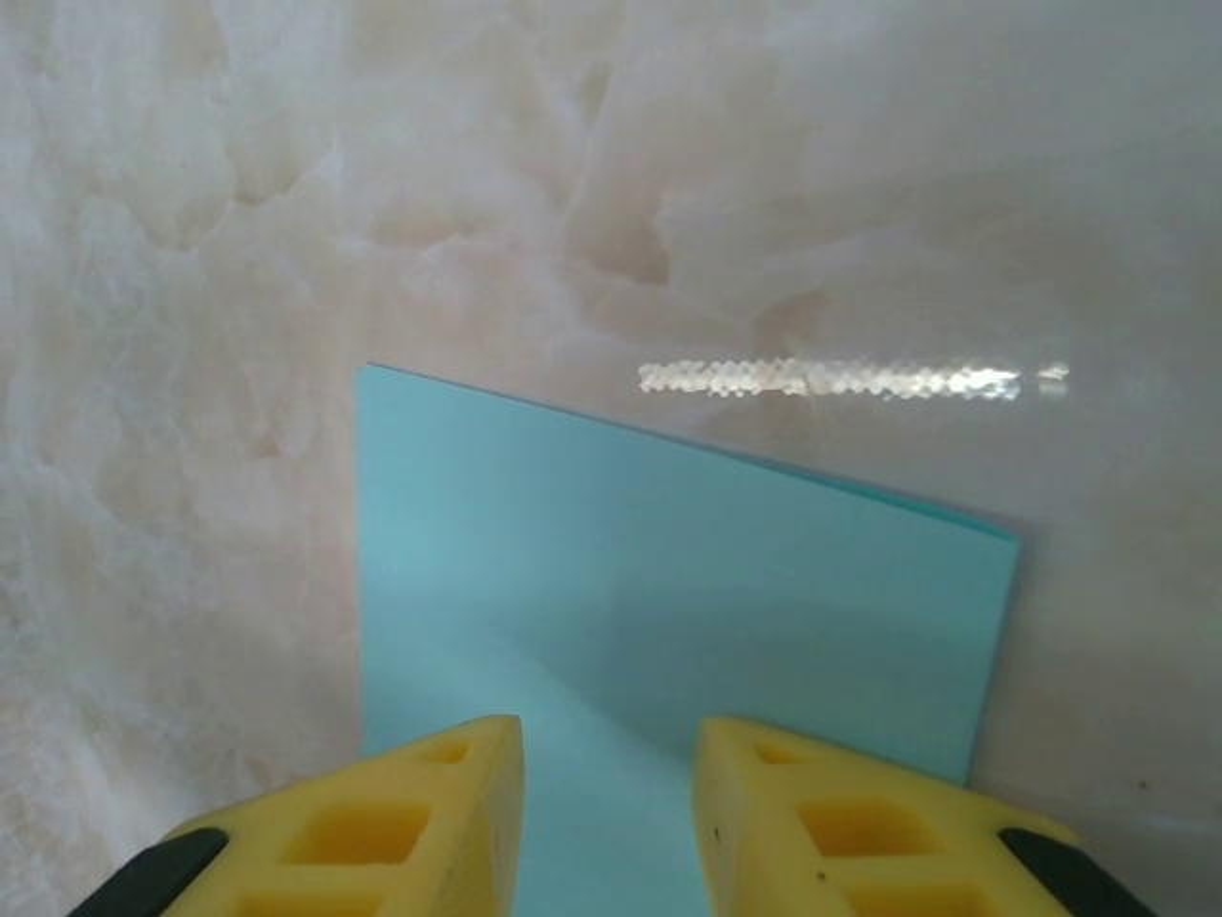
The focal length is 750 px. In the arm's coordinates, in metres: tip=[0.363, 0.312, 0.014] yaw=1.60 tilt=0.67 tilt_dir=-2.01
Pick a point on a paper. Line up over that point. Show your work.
Paper: at (608, 583)
Where the gripper would land: (640, 732)
Error right in the image ≈ -0.004 m
Error up in the image ≈ 0.019 m
Image right, in the arm's axes = (cos(yaw), sin(yaw)) = (cos(1.60), sin(1.60)) = (-0.029, 1.000)
Image up, in the arm's axes = (-sin(yaw), cos(yaw)) = (-1.000, -0.029)
Move = error right × image right + error up × image up = -0.004 × (-0.029, 1.000) + 0.019 × (-1.000, -0.029) = (-0.019, -0.005) m
Target = tip + move = (0.363, 0.312) + (-0.019, -0.005) = (0.344, 0.307) m
Length of the move = √((-0.019)² + (-0.005)²) = 0.01965 m
Already lined up (within 0.02 m)? 0.01965 < 0.02, so yes
